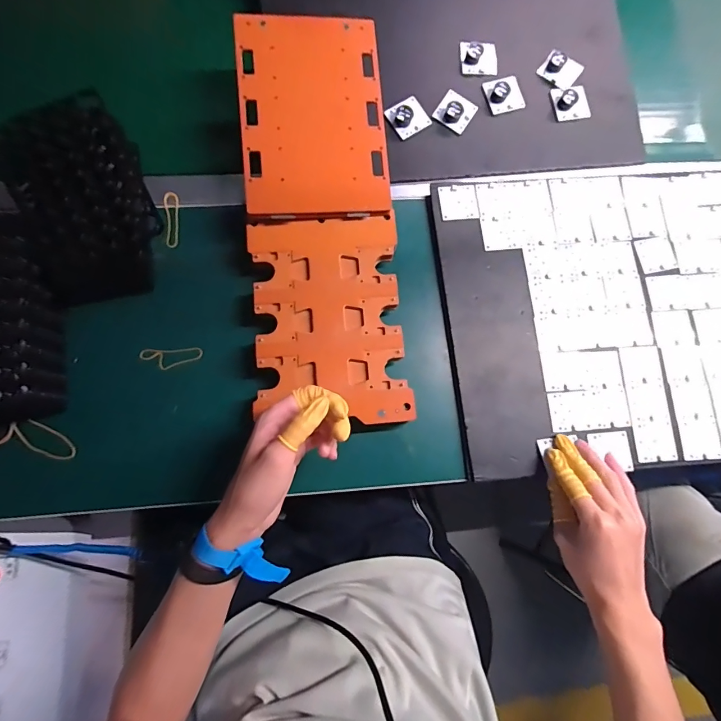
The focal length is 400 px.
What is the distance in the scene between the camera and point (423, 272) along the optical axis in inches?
18.96

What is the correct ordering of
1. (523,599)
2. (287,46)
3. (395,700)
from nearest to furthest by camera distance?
(395,700)
(287,46)
(523,599)

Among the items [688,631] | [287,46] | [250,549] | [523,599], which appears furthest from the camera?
[523,599]

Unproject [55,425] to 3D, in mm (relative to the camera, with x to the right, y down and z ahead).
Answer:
(-339, 73, 451)

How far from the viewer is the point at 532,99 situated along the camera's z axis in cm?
52.2

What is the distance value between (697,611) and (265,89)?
3.164ft

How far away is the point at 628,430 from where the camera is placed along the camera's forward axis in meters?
0.458

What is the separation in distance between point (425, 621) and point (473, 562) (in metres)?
0.757

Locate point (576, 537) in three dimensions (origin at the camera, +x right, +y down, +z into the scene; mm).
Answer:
(212, 173, 393)

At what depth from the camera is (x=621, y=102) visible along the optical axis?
20.73 inches

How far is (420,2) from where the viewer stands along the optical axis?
51.7 cm

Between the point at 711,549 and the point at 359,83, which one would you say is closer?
the point at 359,83

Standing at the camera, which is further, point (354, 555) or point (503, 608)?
point (503, 608)

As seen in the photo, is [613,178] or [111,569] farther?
[111,569]

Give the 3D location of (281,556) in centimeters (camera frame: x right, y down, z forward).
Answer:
(-9.5, 23.5, 48.3)

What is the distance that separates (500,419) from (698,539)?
1.437 ft

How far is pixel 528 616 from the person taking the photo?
100.7 centimetres

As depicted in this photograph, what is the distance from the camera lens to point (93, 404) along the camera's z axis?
0.469 meters

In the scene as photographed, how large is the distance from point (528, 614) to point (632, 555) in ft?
2.625

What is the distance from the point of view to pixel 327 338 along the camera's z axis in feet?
1.441

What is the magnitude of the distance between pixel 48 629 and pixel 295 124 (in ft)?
2.216

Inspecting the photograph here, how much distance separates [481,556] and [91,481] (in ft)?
3.160

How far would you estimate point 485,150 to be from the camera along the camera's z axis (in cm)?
52.8
